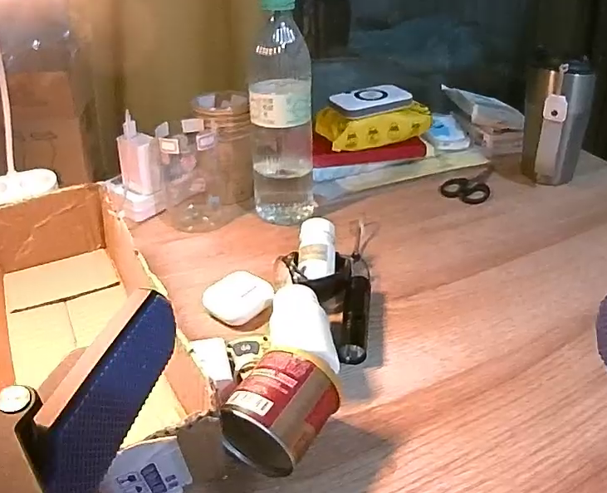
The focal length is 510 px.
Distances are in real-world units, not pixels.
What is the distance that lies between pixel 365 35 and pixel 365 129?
271 millimetres

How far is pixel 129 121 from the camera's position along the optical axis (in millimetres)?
509

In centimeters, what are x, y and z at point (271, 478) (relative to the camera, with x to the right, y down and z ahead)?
(-2.3, 13.8, 28.1)

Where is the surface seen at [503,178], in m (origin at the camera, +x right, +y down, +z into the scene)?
(0.254, -0.083, 0.612)

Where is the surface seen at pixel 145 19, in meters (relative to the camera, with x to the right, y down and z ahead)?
(-0.195, -0.255, 0.541)

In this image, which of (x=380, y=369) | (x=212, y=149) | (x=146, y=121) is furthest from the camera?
(x=146, y=121)

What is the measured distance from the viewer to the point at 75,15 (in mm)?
506

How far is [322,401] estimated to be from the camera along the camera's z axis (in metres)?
0.284

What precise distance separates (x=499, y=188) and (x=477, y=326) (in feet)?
0.854

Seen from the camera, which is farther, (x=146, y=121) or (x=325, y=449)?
(x=146, y=121)

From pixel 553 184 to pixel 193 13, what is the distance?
49.4 centimetres

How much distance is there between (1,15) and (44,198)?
253 mm

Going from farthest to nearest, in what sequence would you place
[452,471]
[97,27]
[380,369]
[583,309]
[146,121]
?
[146,121] > [97,27] > [583,309] > [380,369] > [452,471]

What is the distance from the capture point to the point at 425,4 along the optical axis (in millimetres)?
804

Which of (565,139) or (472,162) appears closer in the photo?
(565,139)

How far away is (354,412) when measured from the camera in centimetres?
32.5

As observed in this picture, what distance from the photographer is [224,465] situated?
0.907 feet

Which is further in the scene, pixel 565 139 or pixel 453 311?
pixel 565 139

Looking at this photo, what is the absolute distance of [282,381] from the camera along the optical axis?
11.05 inches

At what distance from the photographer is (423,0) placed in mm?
798

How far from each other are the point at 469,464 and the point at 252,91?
369 millimetres

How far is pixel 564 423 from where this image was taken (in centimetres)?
29.6

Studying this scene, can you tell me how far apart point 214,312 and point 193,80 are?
1.089 ft
